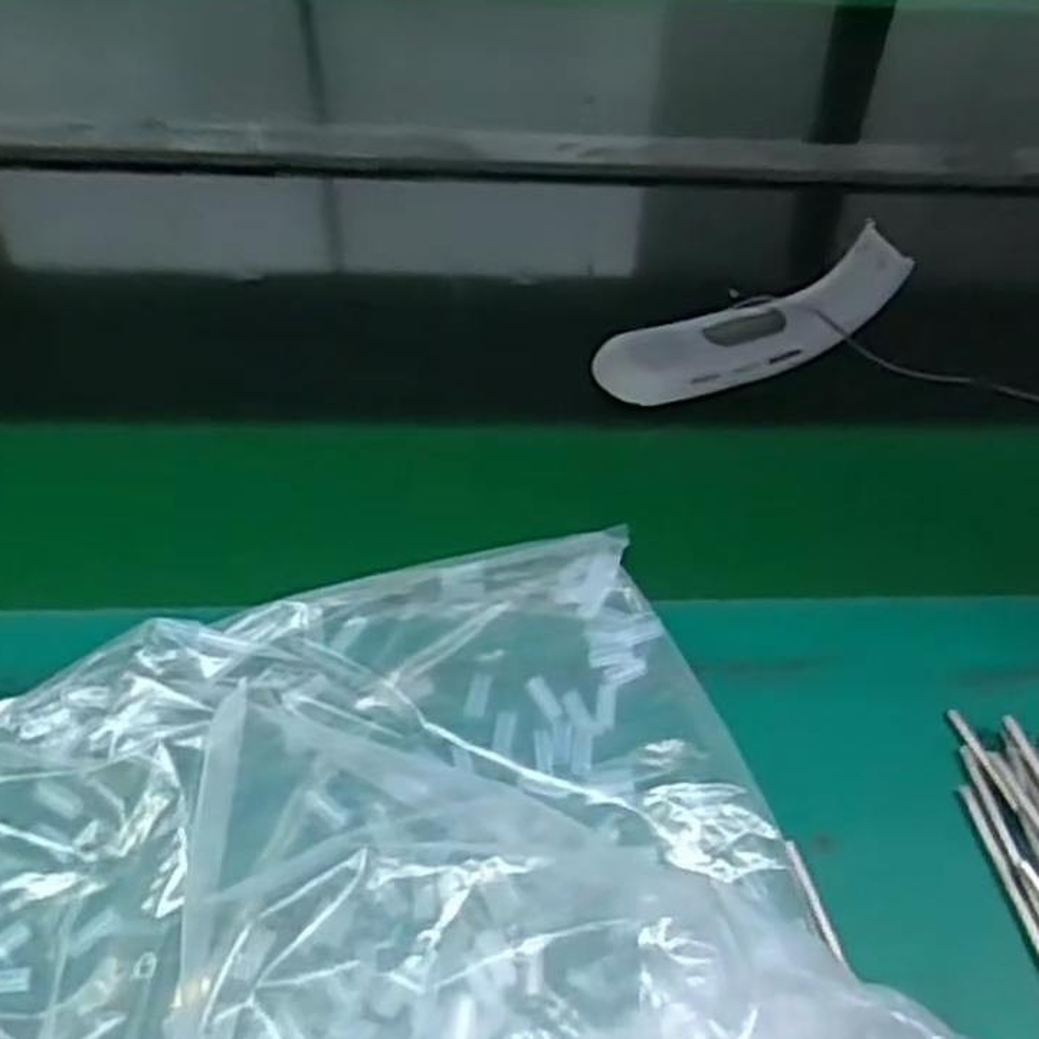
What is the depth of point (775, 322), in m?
0.624
